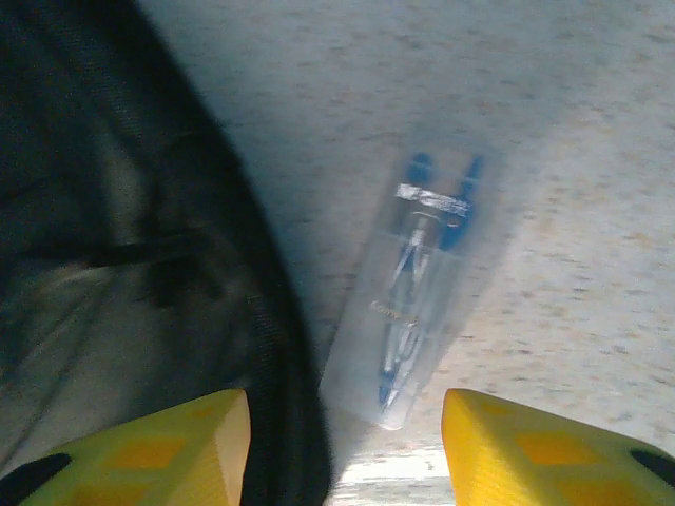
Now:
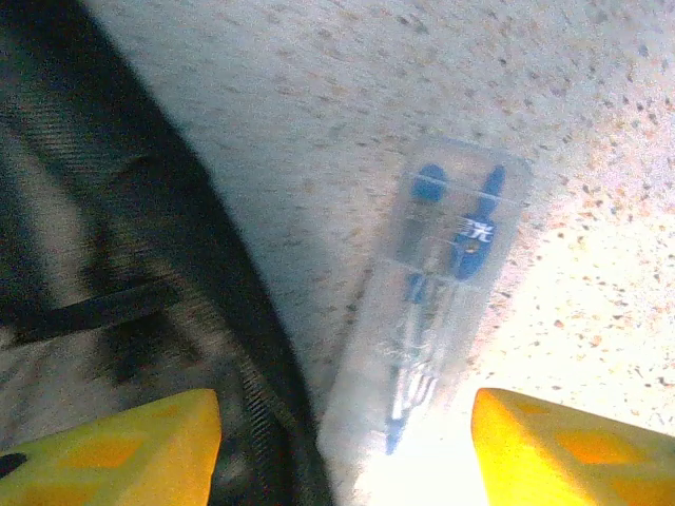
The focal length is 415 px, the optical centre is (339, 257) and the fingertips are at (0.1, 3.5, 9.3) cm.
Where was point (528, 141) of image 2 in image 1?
[503, 137]
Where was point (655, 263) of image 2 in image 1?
[612, 243]
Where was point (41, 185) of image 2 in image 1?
[116, 156]
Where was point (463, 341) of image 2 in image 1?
[445, 306]
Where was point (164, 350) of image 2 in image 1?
[195, 286]
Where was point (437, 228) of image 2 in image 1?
[423, 205]
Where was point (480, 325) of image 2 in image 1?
[460, 293]
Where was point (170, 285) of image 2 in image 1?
[204, 234]
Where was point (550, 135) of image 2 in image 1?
[521, 132]
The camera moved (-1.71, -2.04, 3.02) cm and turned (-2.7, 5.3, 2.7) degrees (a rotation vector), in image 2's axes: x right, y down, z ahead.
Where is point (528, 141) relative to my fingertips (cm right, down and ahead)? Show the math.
In image 1: (503, 137)
Lens distortion: small
With the camera's turn undone = (503, 137) rotated by (2.7, -5.3, -2.7) degrees = (456, 113)
Parallax in x = 456 - 528 = -72 px
Pixels from centre = 456 - 339 = 117 px
Depth = (focal length * move right - pixels from centre * move ahead) / parallax = (415 * (-1.71) - 117 * 3.02) / (-72) = (-709.65 - 353.34) / (-72) = -1062.99 / (-72) = 14.8 cm
Right of the camera = (x - centre x) * depth / focal length = (528 - 339) * 14.8 / 415 = 6.7 cm
Down from the camera = (y - centre y) * depth / focal length = (141 - 257) * 14.8 / 415 = -4.1 cm
From the fingertips = (right, down, depth) - fingertips = (6.7, -4.1, 14.8) - (0.1, 3.5, 9.3) = (6.6, -7.6, 5.5) cm
Is that point where the fingertips would close? no
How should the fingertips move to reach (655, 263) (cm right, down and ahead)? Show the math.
In image 1: (612, 243)
Lens distortion: small
With the camera's turn undone = (612, 243) rotated by (2.7, -5.3, -2.7) degrees = (559, 213)
Parallax in x = 559 - 655 = -96 px
Pixels from centre = 559 - 339 = 220 px
Depth = (focal length * move right - pixels from centre * move ahead) / parallax = (415 * (-1.71) - 220 * 3.02) / (-96) = (-709.65 - 664.4) / (-96) = -1374.05 / (-96) = 14.3 cm
Right of the camera: about 11.1 cm
Down from the camera: about 0.2 cm
From the fingertips = (right, down, depth) - fingertips = (11.1, 0.2, 14.3) - (0.1, 3.5, 9.3) = (11.0, -3.3, 5.0) cm
Is that point where the fingertips would close? no
